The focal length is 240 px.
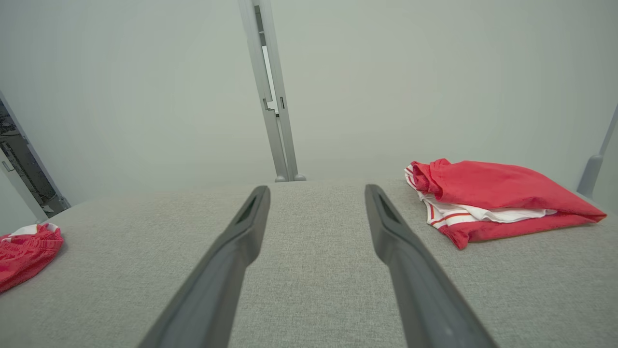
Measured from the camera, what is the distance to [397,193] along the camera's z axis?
1.313 feet

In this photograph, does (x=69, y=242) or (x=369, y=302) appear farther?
(x=69, y=242)

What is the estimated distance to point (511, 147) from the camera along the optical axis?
710mm

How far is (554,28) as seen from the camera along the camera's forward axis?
0.564 meters

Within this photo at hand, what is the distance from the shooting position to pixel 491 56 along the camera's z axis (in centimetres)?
61.2

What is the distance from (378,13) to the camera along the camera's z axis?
60.3cm

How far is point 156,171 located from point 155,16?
52.1 cm

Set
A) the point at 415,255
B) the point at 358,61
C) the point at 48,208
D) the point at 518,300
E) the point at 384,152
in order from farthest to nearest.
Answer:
the point at 48,208
the point at 384,152
the point at 358,61
the point at 518,300
the point at 415,255

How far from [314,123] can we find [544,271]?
61.9 centimetres

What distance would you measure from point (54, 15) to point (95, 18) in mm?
152

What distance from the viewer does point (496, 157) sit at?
728mm

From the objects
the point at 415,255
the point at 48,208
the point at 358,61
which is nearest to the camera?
the point at 415,255

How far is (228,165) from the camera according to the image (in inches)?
33.51

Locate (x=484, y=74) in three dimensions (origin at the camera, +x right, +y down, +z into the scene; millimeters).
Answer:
(479, -267, 633)

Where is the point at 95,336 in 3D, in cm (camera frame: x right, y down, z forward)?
(-22.1, 16.9, 23.3)

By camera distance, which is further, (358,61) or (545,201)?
(358,61)

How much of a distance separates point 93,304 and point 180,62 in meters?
0.677

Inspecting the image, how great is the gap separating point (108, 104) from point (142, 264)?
2.493 ft

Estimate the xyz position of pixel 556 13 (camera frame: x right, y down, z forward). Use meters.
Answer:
(0.621, -0.399, 0.550)

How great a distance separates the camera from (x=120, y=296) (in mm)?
274

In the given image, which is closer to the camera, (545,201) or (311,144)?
(545,201)

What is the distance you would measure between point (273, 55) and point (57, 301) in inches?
26.49

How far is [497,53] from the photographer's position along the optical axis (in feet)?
1.994
